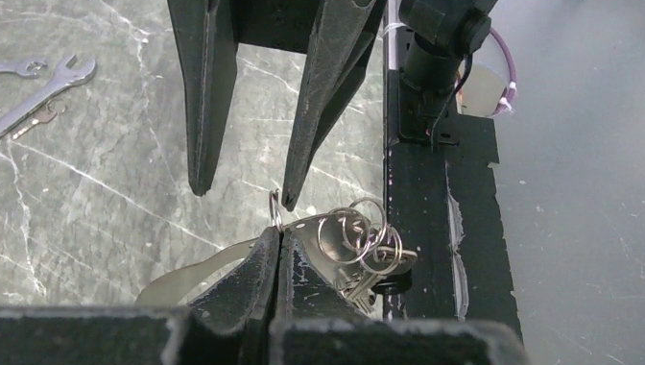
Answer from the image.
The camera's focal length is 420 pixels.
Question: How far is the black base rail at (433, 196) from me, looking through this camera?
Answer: Depth: 43.6 cm.

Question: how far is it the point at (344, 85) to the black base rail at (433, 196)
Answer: The distance is about 28.1 cm.

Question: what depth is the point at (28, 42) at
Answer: It's 52.3 cm away.

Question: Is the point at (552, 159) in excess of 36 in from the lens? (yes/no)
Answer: no

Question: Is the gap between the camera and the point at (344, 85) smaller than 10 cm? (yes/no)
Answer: no

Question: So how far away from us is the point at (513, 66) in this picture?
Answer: The camera is 54.8 cm from the point at (513, 66).

